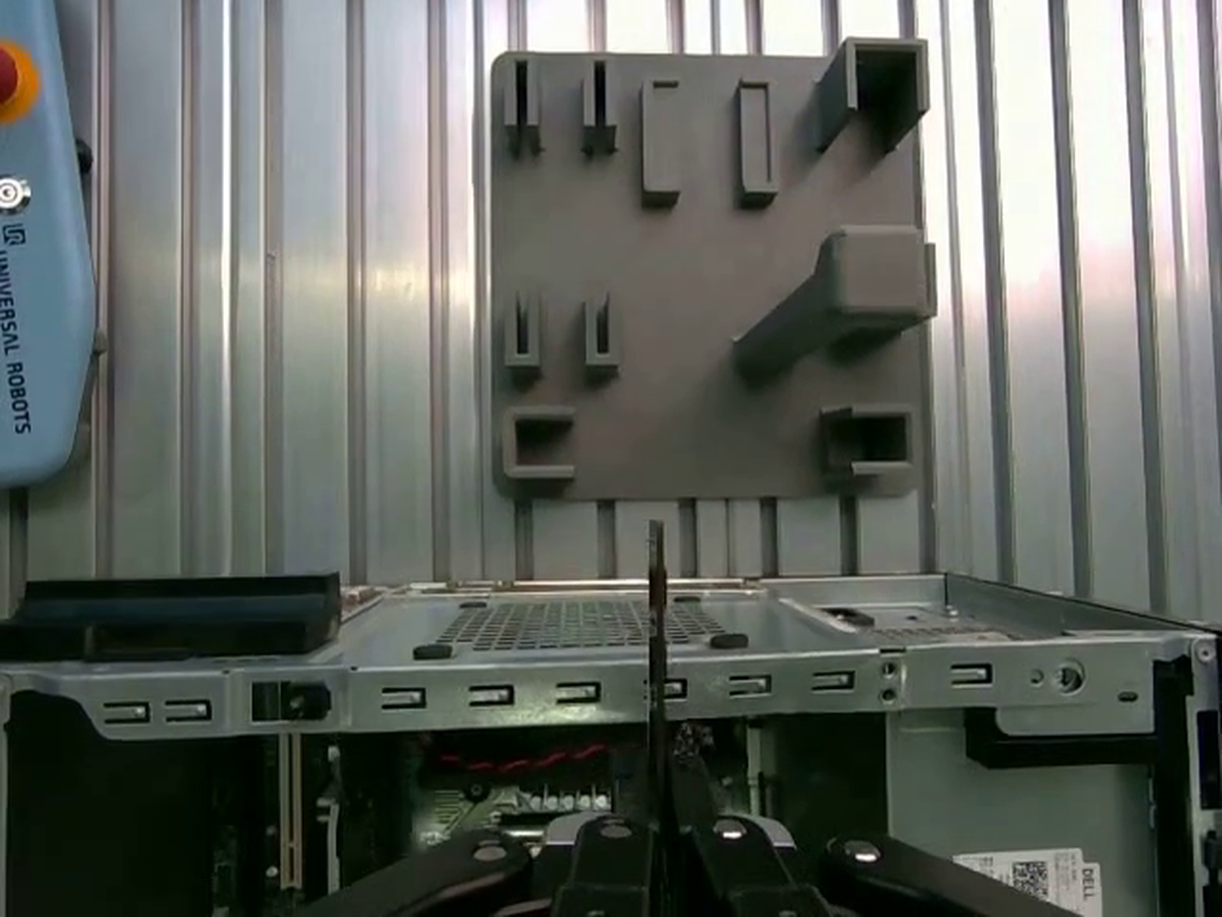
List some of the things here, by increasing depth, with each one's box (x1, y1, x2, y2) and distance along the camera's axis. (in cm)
- black plastic part: [296, 829, 531, 917]; 10.1 cm
- black plastic part: [552, 816, 661, 917]; 10.3 cm
- black plastic part: [252, 682, 332, 722]; 18.8 cm
- black plastic part: [412, 644, 454, 661]; 20.1 cm
- black plastic part: [964, 657, 1199, 913]; 20.4 cm
- black plastic part: [708, 632, 748, 651]; 21.0 cm
- black plastic part: [0, 575, 342, 661]; 21.1 cm
- black plastic part: [733, 225, 936, 382]; 22.6 cm
- black plastic part: [502, 407, 577, 487]; 34.3 cm
- black plastic part: [504, 59, 542, 157]; 34.6 cm
- black plastic part: [504, 294, 542, 388]; 34.6 cm
- black plastic part: [582, 59, 619, 157]; 34.7 cm
- black plastic part: [582, 298, 621, 382]; 34.8 cm
- black plastic part: [817, 407, 913, 489]; 35.4 cm
- black plastic part: [737, 80, 779, 208]; 35.7 cm
- black plastic part: [642, 78, 685, 208]; 35.8 cm
- black plastic part: [815, 38, 930, 153]; 35.8 cm
- gray plastic holder board: [491, 38, 936, 501]; 36.4 cm

